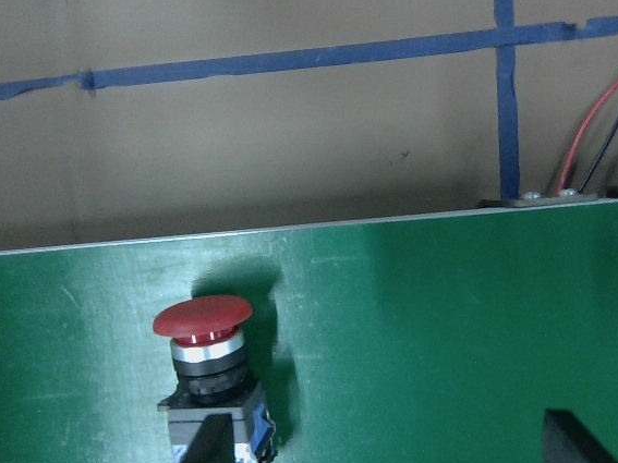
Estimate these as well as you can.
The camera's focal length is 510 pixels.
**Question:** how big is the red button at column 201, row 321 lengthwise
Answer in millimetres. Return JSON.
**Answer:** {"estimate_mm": 39}

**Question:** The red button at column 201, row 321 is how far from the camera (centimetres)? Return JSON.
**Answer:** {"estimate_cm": 20.0}

